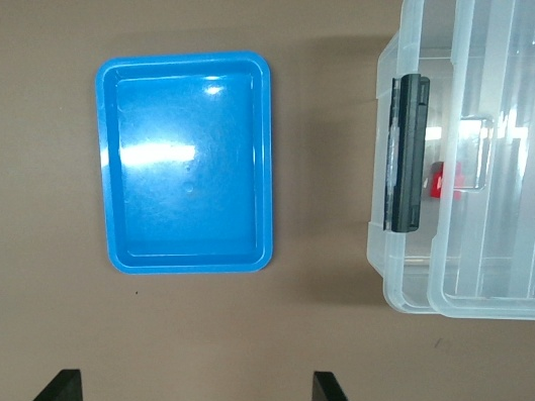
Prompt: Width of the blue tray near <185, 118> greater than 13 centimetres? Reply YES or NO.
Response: YES

